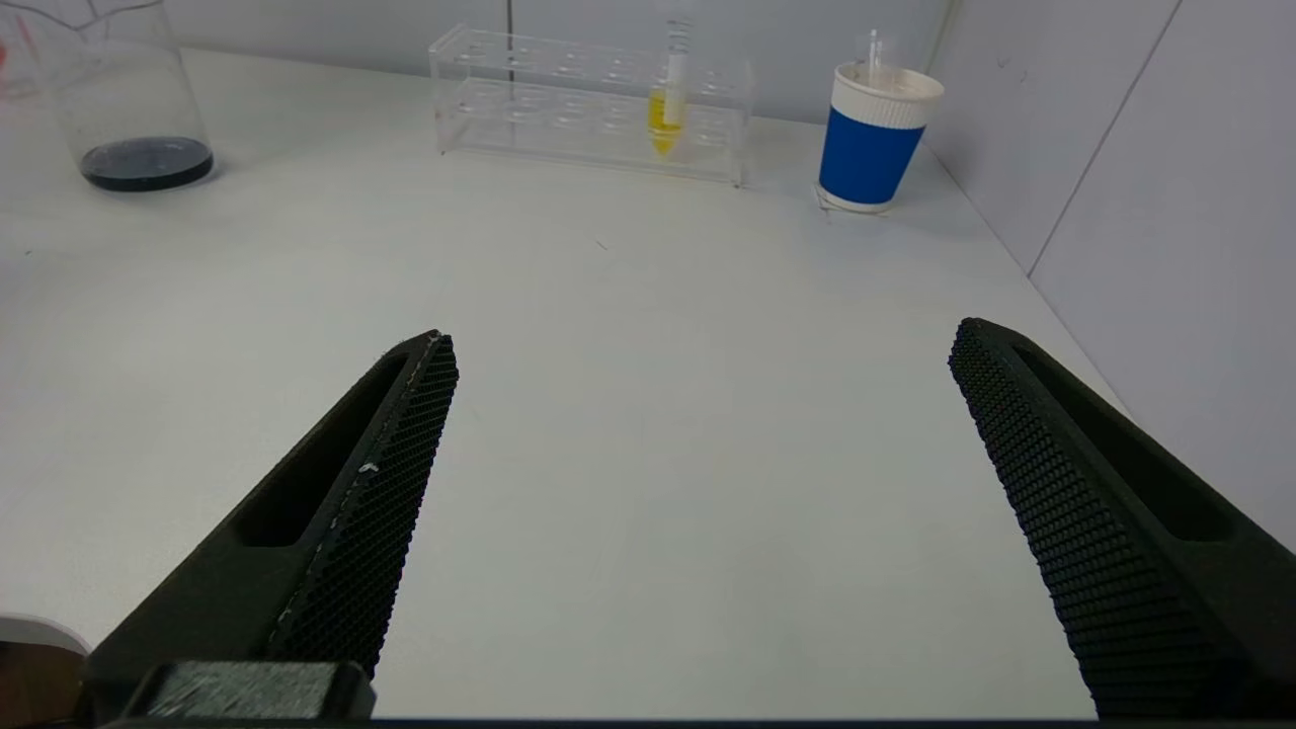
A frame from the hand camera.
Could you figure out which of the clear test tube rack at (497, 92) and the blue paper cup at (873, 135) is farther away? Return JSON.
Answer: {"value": "clear test tube rack"}
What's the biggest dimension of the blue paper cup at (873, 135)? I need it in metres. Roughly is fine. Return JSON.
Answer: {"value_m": 0.10}
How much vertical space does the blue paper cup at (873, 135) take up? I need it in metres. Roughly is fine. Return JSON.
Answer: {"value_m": 0.09}
